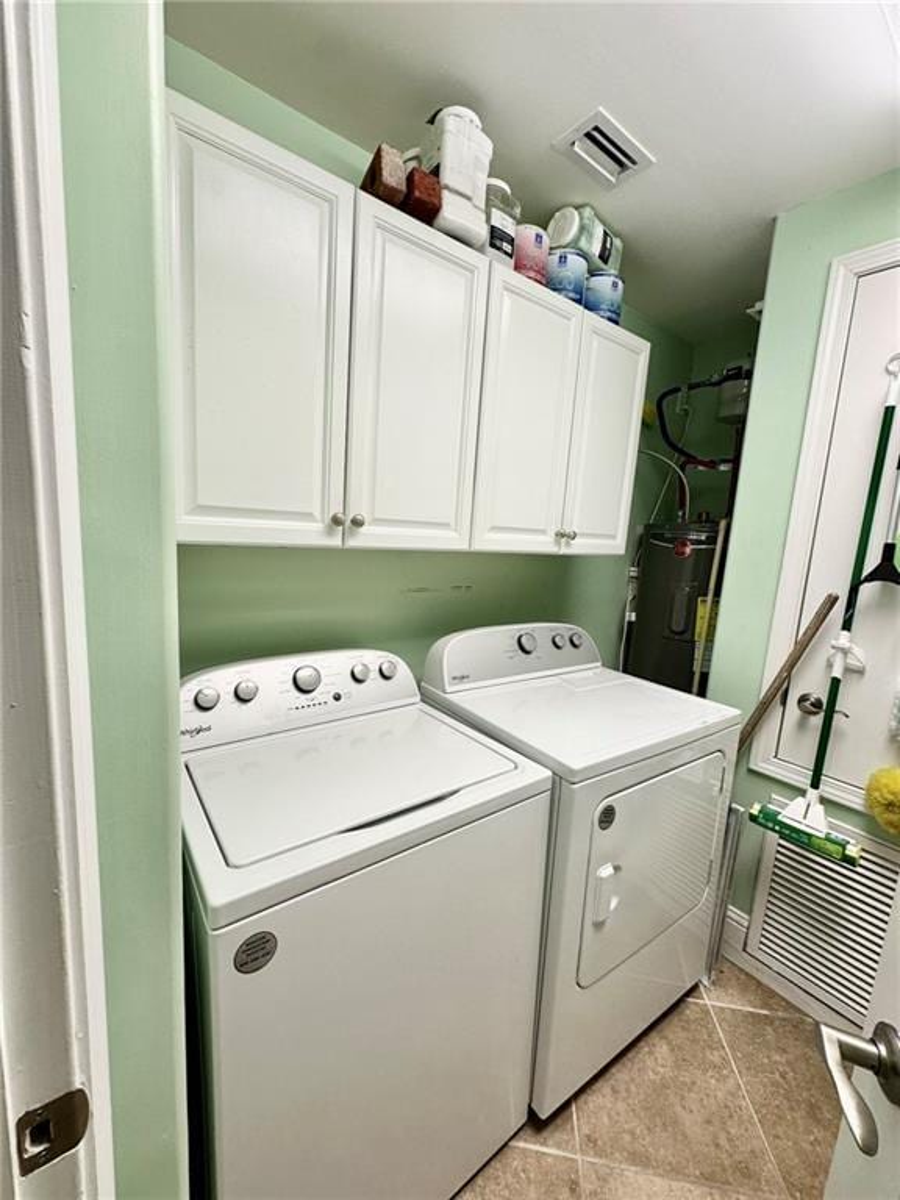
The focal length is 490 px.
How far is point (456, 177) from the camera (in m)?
1.25
